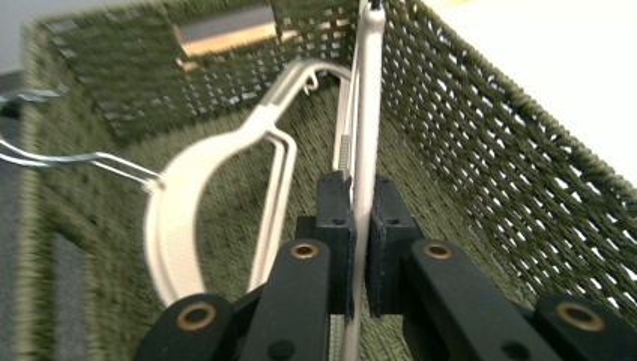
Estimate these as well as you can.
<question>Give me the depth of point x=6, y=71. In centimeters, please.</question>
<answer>106.4 cm</answer>
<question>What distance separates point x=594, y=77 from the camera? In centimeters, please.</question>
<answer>38.3 cm</answer>
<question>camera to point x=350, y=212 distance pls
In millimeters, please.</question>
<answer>88 mm</answer>
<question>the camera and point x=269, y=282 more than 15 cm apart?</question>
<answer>no</answer>
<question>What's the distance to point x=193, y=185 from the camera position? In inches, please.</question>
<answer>7.5 in</answer>
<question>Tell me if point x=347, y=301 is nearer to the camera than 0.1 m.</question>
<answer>yes</answer>
